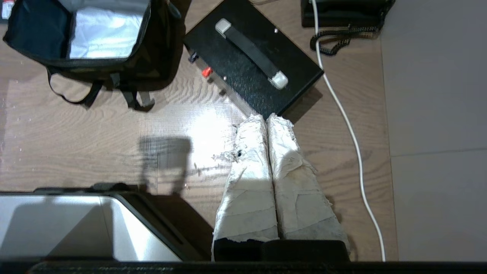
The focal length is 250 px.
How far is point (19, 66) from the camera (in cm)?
69.4
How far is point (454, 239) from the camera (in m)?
0.431
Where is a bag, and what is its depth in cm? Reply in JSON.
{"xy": [43, 27], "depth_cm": 59.1}
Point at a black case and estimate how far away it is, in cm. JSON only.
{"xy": [237, 75], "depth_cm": 51.1}
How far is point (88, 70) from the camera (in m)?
0.526
